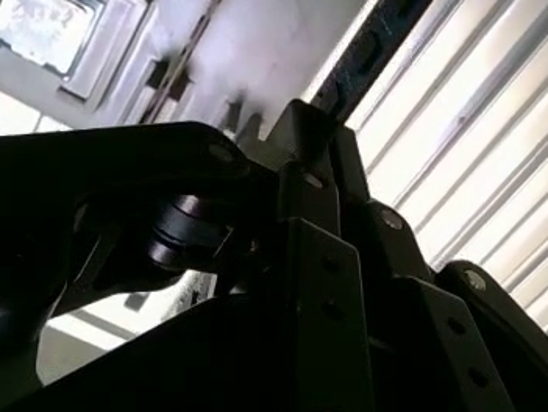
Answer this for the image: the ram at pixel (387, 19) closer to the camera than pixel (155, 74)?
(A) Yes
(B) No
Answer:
A
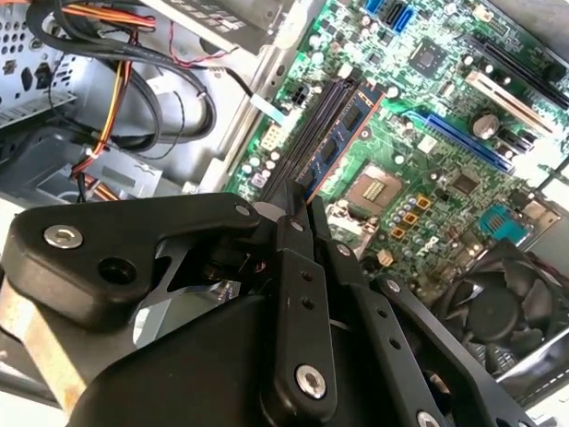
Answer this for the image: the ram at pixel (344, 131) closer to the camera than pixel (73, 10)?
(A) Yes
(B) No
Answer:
A
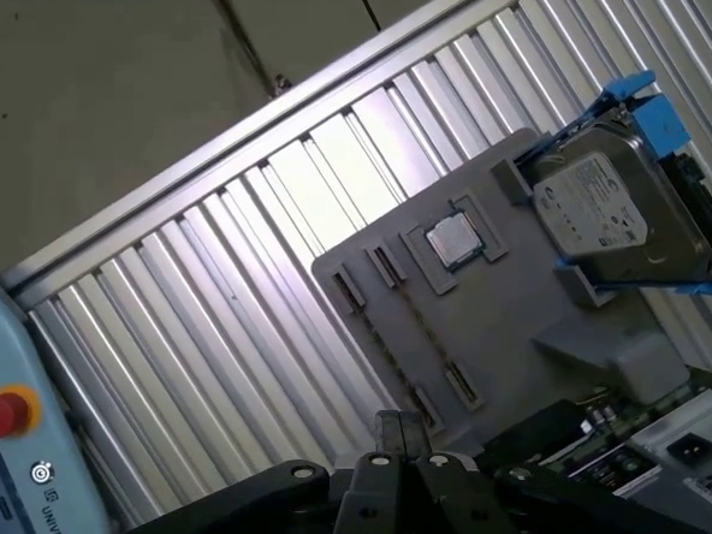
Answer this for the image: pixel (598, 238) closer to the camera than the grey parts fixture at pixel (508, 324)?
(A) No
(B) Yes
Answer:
B
